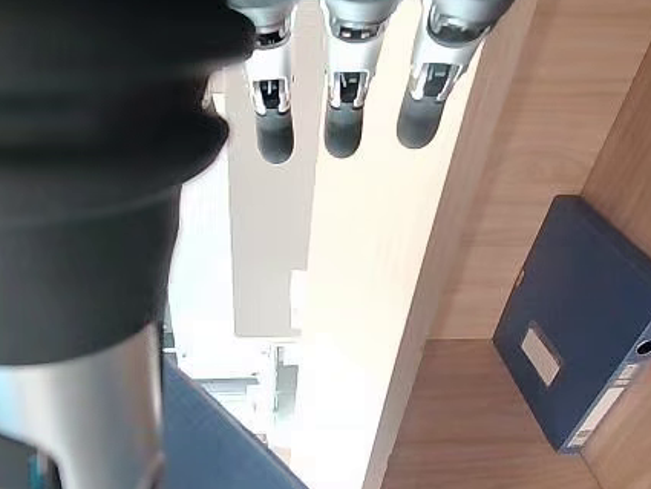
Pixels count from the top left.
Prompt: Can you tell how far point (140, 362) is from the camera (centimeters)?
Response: About 7.0 cm.

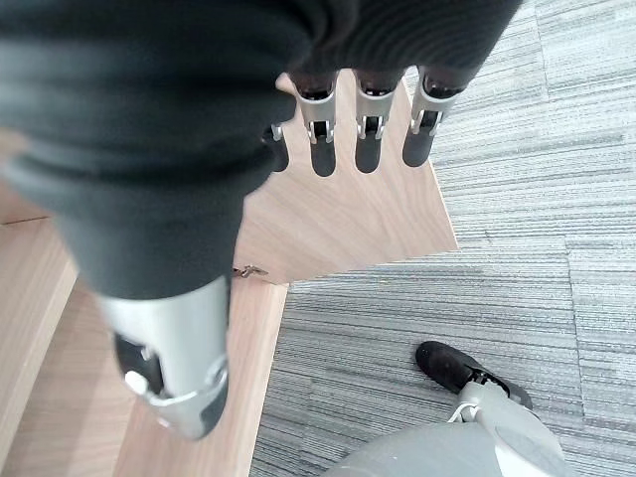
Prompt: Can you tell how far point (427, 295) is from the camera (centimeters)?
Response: About 63.7 cm.

